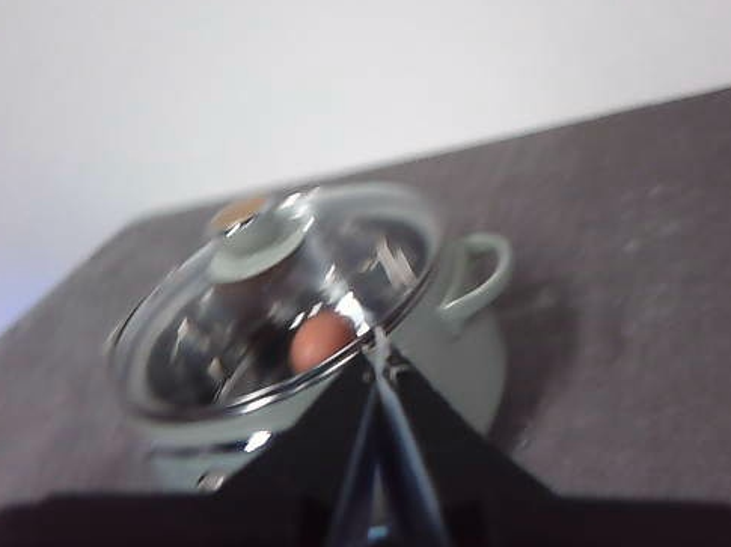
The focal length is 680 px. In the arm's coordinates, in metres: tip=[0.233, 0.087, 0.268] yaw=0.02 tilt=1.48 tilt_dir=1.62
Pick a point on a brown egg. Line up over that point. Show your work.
Brown egg: pixel (326, 333)
Spot straight below the gripper: below the picture
Error right in the picture ≈ -0.096 m
Error up in the picture ≈ 0.280 m
Picture right, in the arm's axes = (cos(yaw), sin(yaw)) = (cos(0.02), sin(0.02)) = (1.000, 0.020)
Picture up, in the arm's axes = (-sin(yaw), cos(yaw)) = (-0.020, 1.000)
Move = error right * picture right + error up * picture up = -0.096 * (1.000, 0.020) + 0.280 * (-0.020, 1.000) = (-0.102, 0.278) m
Target = tip + move = (0.233, 0.087) + (-0.102, 0.278) = (0.131, 0.365) m
Length of the move = sqrt((-0.102)^2 + 0.278^2) = 0.296 m
Lined up before moving (within 0.02 m)? 0.296 >= 0.02, so no
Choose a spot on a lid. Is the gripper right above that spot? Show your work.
Lid: pixel (329, 258)
Spot straight below the gripper: below the picture
Error right in the picture ≈ -0.092 m
Error up in the picture ≈ 0.353 m
Picture right, in the arm's axes = (cos(yaw), sin(yaw)) = (cos(0.02), sin(0.02)) = (1.000, 0.020)
Picture up, in the arm's axes = (-sin(yaw), cos(yaw)) = (-0.020, 1.000)
Move = error right * picture right + error up * picture up = -0.092 * (1.000, 0.020) + 0.353 * (-0.020, 1.000) = (-0.099, 0.351) m
Target = tip + move = (0.233, 0.087) + (-0.099, 0.351) = (0.134, 0.438) m
Length of the move = sqrt((-0.099)^2 + 0.351^2) = 0.365 m
Lined up (within 0.02 m)? 0.365 >= 0.02, so no
